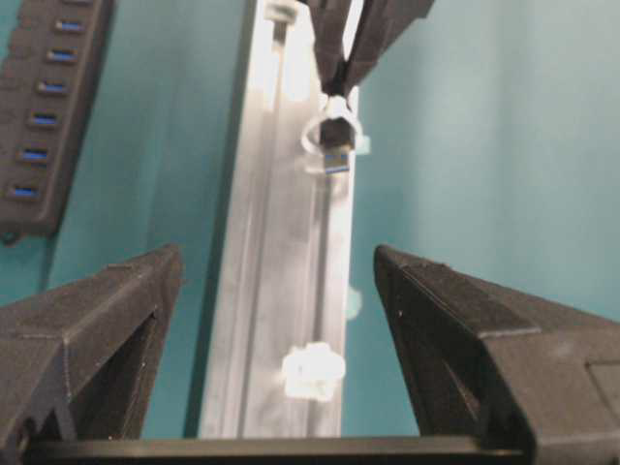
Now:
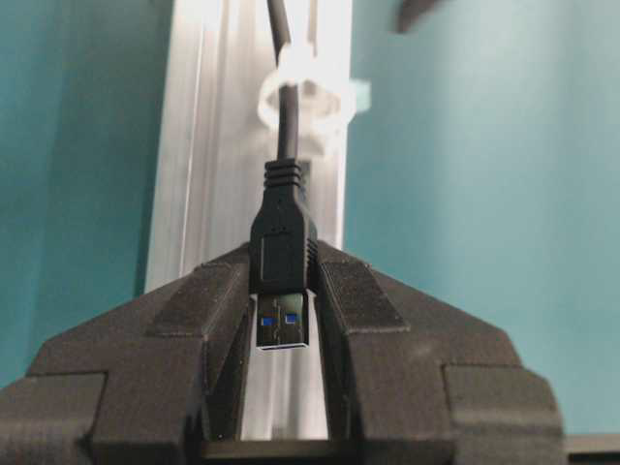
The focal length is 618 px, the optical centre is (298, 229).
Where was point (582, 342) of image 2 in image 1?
hidden
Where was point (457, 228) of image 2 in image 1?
[430, 229]
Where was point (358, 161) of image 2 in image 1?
[363, 182]
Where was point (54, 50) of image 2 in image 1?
[161, 102]
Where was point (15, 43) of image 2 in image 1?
[136, 96]
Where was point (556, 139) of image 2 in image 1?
[498, 175]
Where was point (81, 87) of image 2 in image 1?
[179, 126]
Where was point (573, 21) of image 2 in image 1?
[511, 101]
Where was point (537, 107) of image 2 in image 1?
[485, 154]
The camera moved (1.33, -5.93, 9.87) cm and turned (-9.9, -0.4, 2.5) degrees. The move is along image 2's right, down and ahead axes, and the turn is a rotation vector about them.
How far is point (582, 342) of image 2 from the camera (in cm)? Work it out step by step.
Same point in image 1: hidden, so can't triangulate
Depth by eye ≈ 21.7 cm
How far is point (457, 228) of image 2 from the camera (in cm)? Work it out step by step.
Same point in image 1: (430, 229)
Lens distortion: small
With the camera's turn undone = (430, 229) rotated by (9.9, 0.4, -2.5) degrees = (434, 115)
Disparity in y = 115 - 228 = -113 px
Pixels from centre = 115 - 229 = -114 px
Depth = (focal length · move down - pixels from centre · move ahead) / disparity = (618 · (-5.93) - (-114) · 9.87) / (-113) = (-3664.74 - (-1125.18)) / (-113) = -2539.56 / (-113) = 22.5 cm
